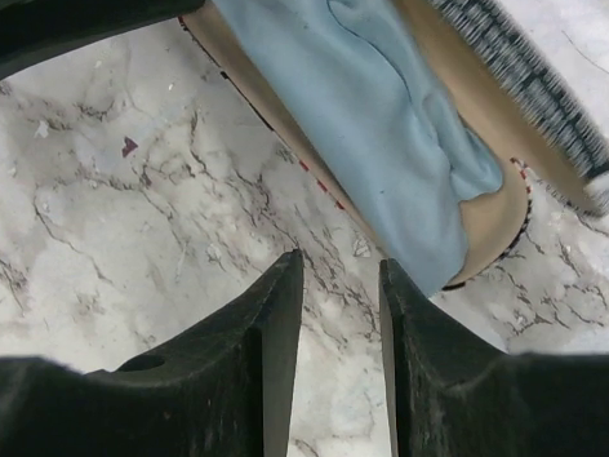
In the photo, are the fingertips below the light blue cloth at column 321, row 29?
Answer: Yes.
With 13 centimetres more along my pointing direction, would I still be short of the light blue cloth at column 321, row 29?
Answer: No.
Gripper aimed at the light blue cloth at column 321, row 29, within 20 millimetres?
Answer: No.
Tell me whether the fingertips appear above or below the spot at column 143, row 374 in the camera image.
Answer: Above.
